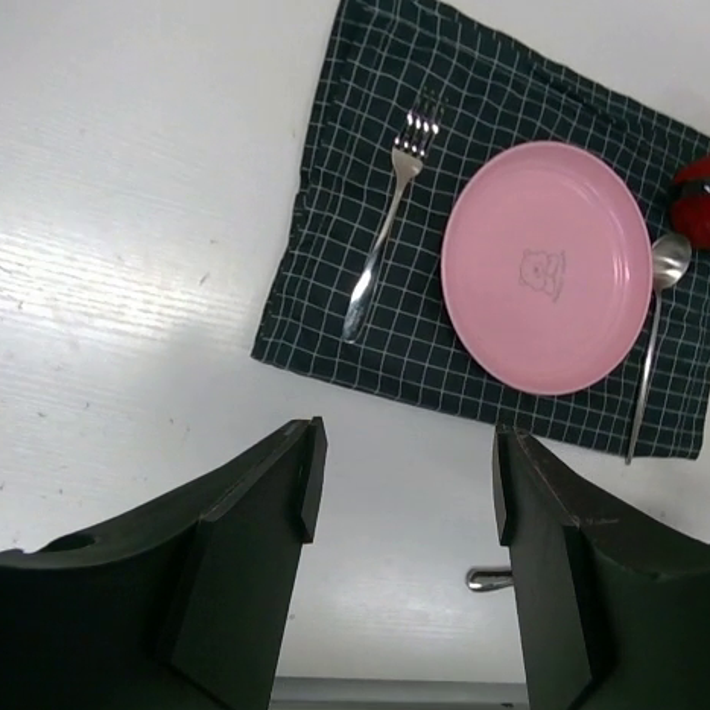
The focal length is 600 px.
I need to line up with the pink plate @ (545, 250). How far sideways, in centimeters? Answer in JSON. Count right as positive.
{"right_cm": 9.9}
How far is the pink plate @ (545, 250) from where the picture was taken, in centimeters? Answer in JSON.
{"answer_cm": 49.0}
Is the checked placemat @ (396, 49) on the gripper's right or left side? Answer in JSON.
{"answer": "left"}
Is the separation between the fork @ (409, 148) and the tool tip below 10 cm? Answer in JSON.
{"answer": false}
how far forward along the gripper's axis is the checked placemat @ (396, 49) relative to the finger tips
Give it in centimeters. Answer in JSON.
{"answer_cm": 37.6}
